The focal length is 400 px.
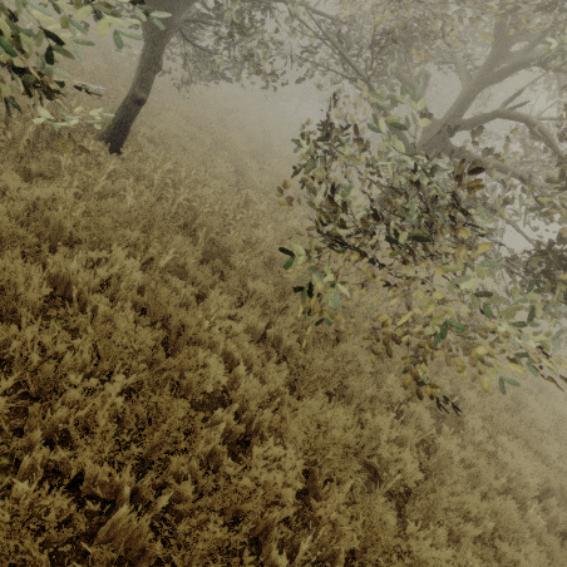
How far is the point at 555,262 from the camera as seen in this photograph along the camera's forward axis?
498cm

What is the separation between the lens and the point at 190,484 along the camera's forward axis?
138 inches

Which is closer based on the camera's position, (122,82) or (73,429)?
(73,429)

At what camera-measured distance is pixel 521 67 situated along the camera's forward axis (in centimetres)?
660

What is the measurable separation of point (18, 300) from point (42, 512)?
229 cm

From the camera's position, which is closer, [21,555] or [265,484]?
[21,555]

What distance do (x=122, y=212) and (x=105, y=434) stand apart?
11.2ft

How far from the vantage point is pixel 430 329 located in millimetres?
4481

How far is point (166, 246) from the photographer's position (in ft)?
19.2

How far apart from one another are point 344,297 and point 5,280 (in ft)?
19.1

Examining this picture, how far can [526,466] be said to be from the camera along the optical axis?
601 centimetres

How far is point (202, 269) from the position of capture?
6256 mm

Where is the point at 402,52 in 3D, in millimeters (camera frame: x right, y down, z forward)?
(2379, -4668, 7563)

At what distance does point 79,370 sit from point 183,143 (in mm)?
8156

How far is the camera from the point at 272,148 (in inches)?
664

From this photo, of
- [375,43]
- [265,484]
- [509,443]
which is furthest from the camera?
[375,43]

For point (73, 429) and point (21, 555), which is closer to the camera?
point (21, 555)

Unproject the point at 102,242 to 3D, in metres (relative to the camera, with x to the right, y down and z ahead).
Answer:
(-2.41, -0.57, 5.30)

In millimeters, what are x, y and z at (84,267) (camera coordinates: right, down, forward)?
(-2460, -223, 4969)

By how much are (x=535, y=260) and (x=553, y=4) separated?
10.2 ft

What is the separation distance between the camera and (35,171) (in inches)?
240

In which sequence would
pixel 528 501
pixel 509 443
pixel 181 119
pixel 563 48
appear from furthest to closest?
pixel 181 119 → pixel 509 443 → pixel 528 501 → pixel 563 48
